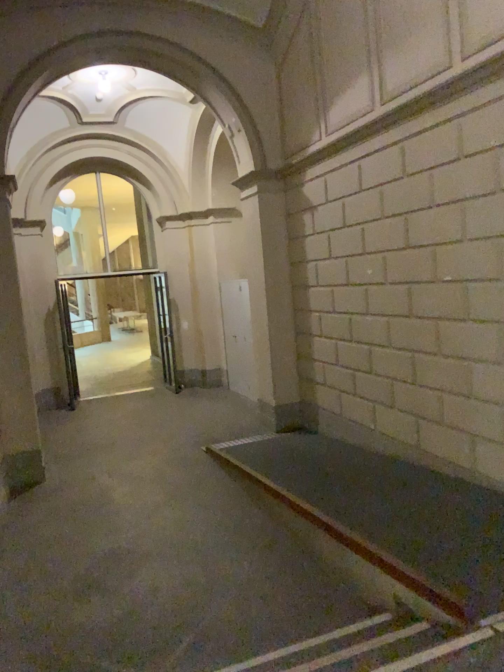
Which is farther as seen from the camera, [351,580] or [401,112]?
[401,112]

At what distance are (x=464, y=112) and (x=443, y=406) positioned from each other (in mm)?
2124

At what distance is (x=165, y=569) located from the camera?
12.4 ft

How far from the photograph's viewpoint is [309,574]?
140 inches

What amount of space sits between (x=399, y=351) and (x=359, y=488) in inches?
50.1

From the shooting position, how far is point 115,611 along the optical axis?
3.34 metres

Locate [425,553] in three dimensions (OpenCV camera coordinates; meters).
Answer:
(0.93, 1.18, 3.01)

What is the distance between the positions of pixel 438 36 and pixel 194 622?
4137 mm

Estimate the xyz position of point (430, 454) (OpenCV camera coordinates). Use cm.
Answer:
(145, 98, 455)

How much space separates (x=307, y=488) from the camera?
450 cm

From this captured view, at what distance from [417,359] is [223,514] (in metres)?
2.03

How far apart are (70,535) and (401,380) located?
301 cm

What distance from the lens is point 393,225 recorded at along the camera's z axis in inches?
184

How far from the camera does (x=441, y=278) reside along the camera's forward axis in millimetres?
4172

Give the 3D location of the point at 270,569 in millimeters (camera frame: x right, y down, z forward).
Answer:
(114, 1546, 3666)

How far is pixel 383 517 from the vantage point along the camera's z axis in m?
3.64

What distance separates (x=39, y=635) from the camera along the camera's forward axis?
3.19 metres

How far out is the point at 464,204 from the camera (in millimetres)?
3834

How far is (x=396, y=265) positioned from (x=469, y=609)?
114 inches
